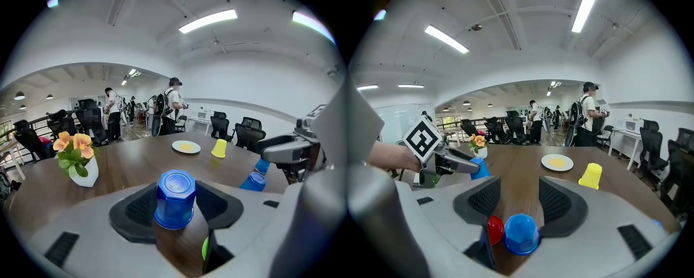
[request] How far away from the viewer does the point at x=525, y=154 sit? Tell me briefly.
[reply] The point at x=525, y=154 lies at roughly 1.6 ft from the camera.
[request] Now find how far the point at x=534, y=76 is from the point at x=525, y=154. Tell me briefly.
[reply] The Euclidean distance from the point at x=525, y=154 to the point at x=534, y=76 measures 8.4 ft.
[request] distance camera the point at x=491, y=113
Tell me briefly.
[reply] The depth of the point at x=491, y=113 is 15.2 ft.
